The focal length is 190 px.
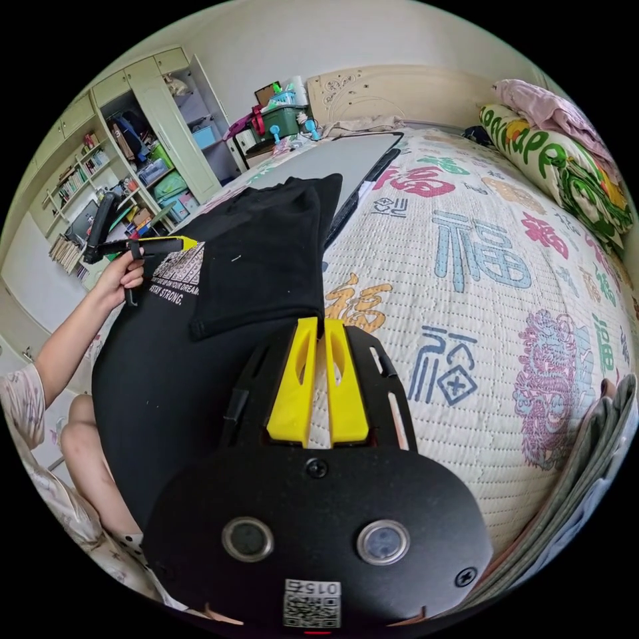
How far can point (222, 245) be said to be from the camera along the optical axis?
0.33 meters

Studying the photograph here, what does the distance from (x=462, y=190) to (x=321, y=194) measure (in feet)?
1.12

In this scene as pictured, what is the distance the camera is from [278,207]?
1.154 ft

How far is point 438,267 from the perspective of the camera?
0.696ft

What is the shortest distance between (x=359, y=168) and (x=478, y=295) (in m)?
0.48

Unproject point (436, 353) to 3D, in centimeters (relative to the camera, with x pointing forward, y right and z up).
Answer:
(16.5, 11.5, -2.7)

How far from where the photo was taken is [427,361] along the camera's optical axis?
0.16 meters

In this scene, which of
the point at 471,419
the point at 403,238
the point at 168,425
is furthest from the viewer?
the point at 403,238

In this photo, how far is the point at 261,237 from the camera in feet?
0.99

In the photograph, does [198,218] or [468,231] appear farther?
[198,218]

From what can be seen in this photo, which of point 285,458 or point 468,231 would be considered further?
point 468,231

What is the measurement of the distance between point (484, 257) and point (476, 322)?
0.12m

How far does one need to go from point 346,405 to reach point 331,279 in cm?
19.9

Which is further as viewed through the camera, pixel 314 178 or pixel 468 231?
pixel 314 178

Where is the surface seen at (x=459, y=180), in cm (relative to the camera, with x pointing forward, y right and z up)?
(33.4, 37.8, 39.3)

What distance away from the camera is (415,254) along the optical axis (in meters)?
0.23

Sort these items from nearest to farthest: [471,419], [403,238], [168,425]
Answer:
[471,419], [168,425], [403,238]

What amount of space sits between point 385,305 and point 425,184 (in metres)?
0.38

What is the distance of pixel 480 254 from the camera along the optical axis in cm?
20.7

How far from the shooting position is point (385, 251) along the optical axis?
0.807 ft

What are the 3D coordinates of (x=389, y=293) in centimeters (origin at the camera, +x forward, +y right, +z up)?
(21.3, 8.1, 3.8)

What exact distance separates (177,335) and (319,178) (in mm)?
491

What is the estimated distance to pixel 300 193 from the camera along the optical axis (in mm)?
376
